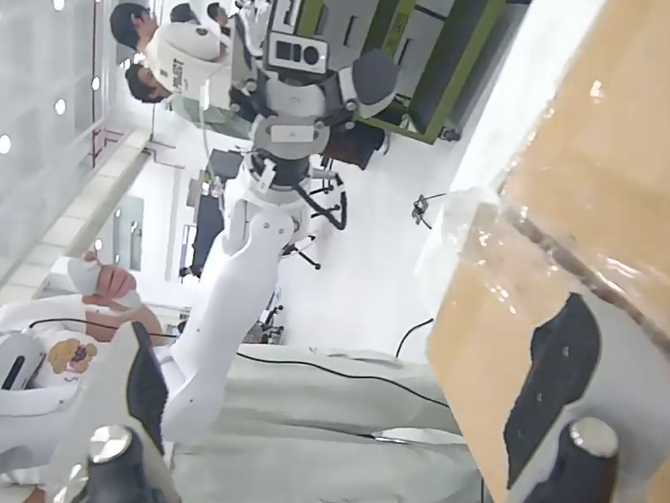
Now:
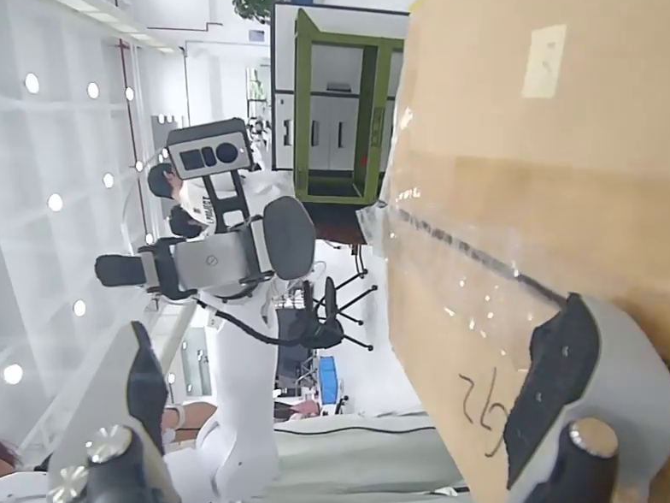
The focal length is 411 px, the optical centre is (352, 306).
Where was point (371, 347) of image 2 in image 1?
[318, 266]
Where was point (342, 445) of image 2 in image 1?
[291, 378]
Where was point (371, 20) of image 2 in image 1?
out of view
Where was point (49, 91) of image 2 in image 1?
out of view
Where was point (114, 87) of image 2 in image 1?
out of view
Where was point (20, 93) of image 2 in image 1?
out of view
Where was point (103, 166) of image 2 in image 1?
out of view
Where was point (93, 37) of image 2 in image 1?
out of view
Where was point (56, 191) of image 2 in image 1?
out of view
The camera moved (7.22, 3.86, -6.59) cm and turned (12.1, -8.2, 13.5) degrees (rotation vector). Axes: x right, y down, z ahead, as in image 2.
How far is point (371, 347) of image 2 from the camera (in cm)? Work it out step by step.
Match in image 1: (318, 266)
Lens distortion: small
Corrected for the turn = (318, 266) rotated by (-12.1, 8.2, -13.5) degrees = (378, 355)
Shift in y = 355 - 347 = 8 px, too small to triangulate
Depth by eye ≈ 353.0 cm
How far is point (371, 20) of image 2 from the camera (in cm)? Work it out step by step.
Match in image 1: out of view, so can't triangulate
Depth by eye ≈ 153.9 cm
